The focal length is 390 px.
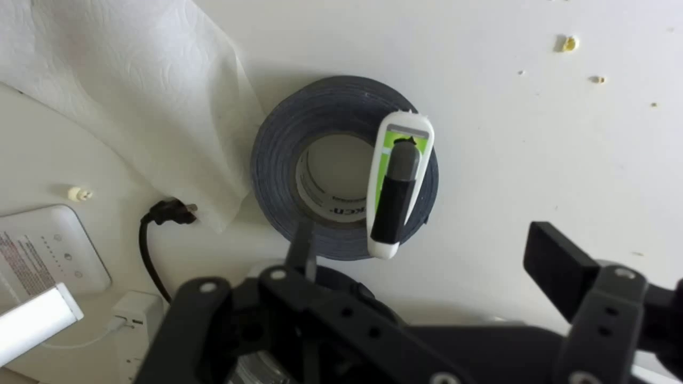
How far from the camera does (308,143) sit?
12.27 inches

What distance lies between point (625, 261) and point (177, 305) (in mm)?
405

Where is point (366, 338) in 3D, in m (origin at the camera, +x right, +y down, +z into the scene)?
(0.005, 0.031, 0.083)

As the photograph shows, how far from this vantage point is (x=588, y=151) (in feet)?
1.089

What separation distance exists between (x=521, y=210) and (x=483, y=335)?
297 mm

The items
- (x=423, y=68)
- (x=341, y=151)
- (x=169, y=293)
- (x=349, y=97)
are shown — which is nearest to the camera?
(x=349, y=97)

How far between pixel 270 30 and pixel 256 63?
3.0 cm

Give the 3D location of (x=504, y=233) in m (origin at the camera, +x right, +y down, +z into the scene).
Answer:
(0.151, 0.038, 0.369)

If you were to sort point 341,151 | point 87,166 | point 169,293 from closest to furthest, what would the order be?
1. point 341,151
2. point 87,166
3. point 169,293

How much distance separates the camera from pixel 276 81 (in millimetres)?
341

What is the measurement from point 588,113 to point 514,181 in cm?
7.8

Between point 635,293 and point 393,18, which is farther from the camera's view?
point 393,18

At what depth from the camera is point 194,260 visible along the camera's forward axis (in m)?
0.431

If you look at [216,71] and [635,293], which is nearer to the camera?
[635,293]

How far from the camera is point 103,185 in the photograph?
412mm

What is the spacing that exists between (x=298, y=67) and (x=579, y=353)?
306 mm

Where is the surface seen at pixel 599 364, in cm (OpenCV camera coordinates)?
(4.7, 3.2, 7.3)

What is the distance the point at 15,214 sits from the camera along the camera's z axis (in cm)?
43.2

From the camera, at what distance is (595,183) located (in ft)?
1.120

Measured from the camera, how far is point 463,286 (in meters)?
0.397

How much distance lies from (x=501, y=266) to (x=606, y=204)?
0.349ft

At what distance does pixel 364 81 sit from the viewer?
0.311 metres
